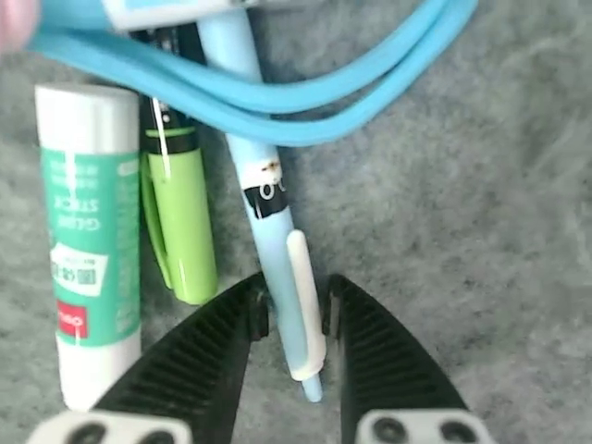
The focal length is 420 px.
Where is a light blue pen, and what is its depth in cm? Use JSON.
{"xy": [225, 31], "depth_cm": 9.0}
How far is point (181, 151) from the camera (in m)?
0.10
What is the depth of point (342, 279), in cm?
12.1
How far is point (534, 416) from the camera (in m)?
0.14
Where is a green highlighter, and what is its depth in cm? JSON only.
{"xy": [173, 180], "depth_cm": 9.9}
